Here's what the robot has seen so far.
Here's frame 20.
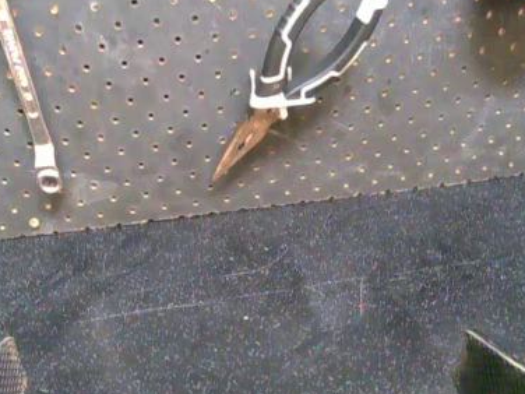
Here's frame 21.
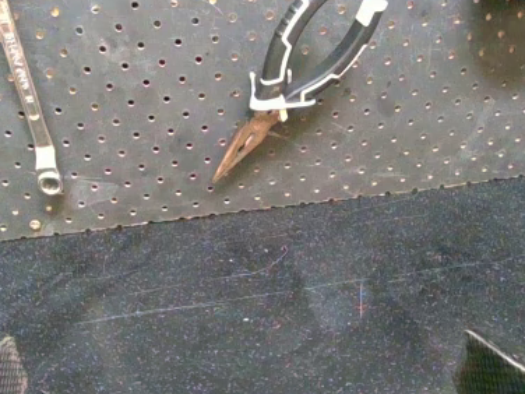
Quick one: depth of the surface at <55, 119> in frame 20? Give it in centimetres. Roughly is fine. 31 centimeters
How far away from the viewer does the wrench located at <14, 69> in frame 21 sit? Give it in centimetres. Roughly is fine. 29 centimeters
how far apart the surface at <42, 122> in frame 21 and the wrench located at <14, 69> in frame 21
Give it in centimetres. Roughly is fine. 4 centimeters
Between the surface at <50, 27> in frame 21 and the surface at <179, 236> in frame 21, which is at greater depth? the surface at <179, 236> in frame 21
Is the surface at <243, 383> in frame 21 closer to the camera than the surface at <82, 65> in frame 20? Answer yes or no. yes
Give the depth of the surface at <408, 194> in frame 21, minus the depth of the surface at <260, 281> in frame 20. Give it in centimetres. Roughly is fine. 9 centimeters
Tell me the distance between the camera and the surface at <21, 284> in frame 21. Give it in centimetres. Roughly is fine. 31 centimeters
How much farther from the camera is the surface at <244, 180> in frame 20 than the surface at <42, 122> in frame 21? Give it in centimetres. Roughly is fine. 6 centimeters
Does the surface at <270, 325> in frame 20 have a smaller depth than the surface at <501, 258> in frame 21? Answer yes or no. yes
